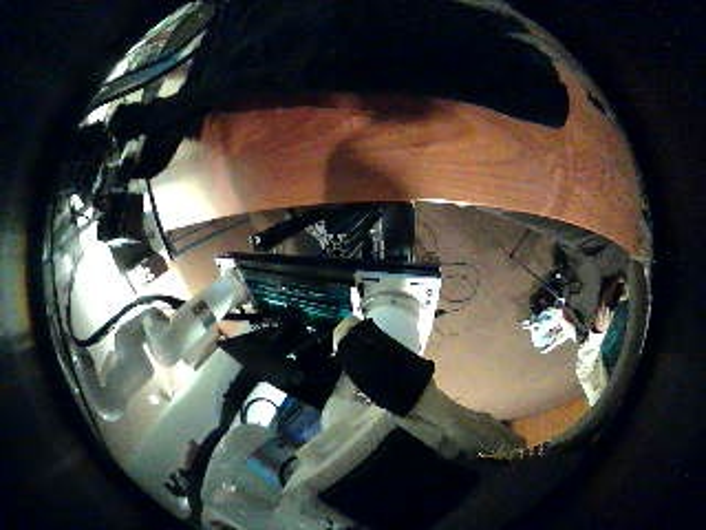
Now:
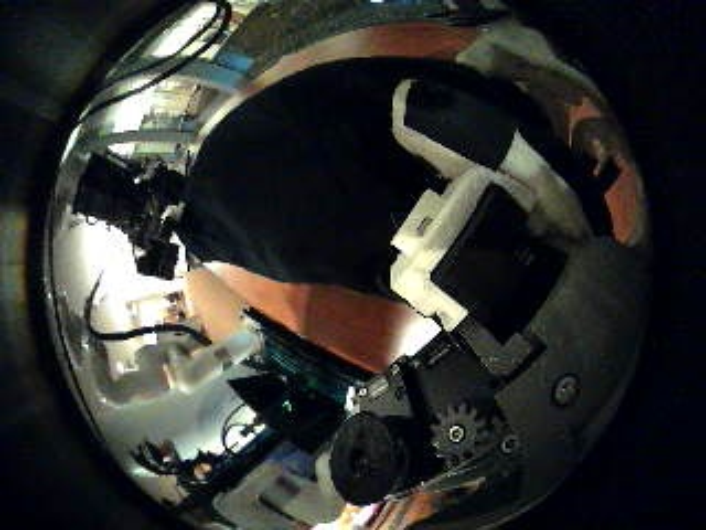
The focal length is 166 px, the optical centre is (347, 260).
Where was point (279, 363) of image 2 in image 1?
[269, 302]
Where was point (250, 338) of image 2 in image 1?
[231, 284]
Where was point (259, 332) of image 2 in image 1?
[238, 271]
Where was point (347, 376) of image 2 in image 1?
[342, 270]
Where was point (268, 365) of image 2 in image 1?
[259, 313]
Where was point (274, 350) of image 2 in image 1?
[262, 287]
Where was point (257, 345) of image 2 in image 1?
[239, 289]
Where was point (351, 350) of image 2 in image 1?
[319, 176]
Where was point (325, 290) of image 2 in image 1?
[266, 113]
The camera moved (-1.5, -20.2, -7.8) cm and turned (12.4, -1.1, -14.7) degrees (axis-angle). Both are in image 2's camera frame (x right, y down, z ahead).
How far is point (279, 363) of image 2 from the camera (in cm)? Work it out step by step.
In image 1: (269, 302)
Lens distortion: too large to triangulate
Estimated depth ≈ 48.4 cm
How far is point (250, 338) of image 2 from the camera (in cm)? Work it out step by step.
In image 1: (231, 284)
Lens distortion: too large to triangulate
Estimated depth ≈ 47.9 cm
